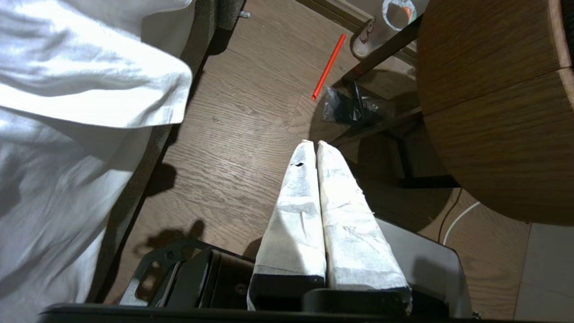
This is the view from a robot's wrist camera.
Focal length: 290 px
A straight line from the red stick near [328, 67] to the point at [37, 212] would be 794 millimetres long.
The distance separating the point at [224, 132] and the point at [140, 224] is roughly 308 millimetres.
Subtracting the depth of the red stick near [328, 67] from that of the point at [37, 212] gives -640 millimetres.
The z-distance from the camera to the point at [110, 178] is 345 millimetres.
